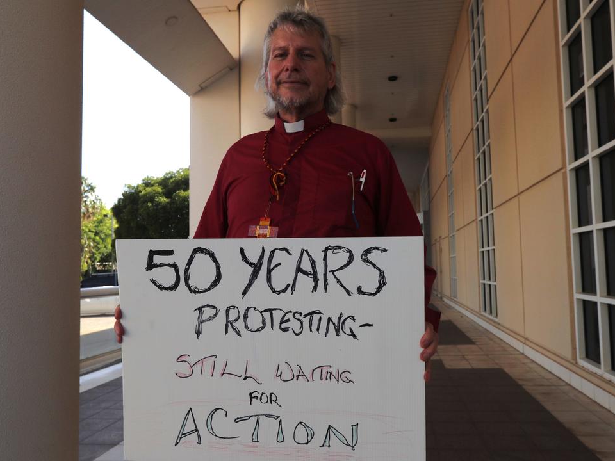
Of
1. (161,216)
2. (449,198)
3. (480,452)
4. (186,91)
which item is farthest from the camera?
(161,216)

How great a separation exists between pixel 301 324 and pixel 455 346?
562cm

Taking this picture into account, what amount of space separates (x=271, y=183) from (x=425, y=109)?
14973 millimetres

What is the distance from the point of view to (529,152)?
4.81 metres

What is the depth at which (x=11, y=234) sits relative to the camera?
4.59 ft

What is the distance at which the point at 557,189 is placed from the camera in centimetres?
406

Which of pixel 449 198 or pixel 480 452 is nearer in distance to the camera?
pixel 480 452

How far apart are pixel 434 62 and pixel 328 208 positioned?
1168cm

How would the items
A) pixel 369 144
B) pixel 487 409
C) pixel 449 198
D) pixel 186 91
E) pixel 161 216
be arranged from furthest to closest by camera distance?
pixel 161 216 > pixel 449 198 > pixel 186 91 > pixel 487 409 > pixel 369 144

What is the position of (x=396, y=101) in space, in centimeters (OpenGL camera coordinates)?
(264, 383, -1482)

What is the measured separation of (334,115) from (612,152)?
8.37 feet

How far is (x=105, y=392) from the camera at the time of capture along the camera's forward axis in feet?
14.5

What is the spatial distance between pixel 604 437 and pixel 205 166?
20.1 feet

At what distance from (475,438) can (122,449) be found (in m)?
2.07

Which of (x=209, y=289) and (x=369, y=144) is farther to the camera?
(x=369, y=144)

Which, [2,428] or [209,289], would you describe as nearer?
[209,289]

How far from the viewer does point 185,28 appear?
5.75m

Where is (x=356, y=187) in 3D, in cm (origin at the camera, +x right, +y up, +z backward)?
(13, 11, -129)

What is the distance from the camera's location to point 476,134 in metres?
7.75

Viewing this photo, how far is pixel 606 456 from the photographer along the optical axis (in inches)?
99.0

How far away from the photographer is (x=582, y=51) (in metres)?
3.60

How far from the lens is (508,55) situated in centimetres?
545

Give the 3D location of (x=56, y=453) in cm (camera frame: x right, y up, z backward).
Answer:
(-77, -68, -156)
